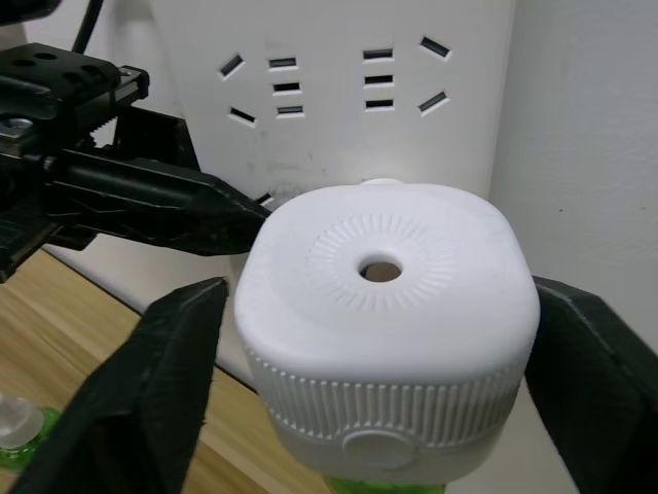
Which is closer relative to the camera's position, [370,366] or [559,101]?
[370,366]

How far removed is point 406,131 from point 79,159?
94 millimetres

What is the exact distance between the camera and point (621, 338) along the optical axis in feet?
0.215

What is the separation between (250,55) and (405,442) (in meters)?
0.093

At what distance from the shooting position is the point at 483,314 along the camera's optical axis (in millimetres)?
71

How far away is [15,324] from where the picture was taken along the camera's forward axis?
371 mm

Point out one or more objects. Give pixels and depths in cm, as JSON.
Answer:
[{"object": "mosquito repellent heater", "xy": [380, 308], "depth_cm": 7.3}]

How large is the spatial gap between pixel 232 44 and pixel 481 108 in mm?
64

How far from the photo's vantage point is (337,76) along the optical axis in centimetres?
10.0

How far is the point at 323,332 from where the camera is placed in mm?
69

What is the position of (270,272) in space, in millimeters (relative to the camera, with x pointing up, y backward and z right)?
(-5, -81, -12)

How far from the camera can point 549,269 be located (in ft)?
0.463

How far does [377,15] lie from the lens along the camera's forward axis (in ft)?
0.298

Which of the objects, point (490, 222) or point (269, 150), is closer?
point (490, 222)

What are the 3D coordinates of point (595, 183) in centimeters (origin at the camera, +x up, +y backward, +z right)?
(1.9, -12.0, 8.0)

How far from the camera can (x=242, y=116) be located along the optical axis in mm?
111

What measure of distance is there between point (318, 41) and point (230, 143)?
37 mm

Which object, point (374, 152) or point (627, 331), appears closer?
point (627, 331)
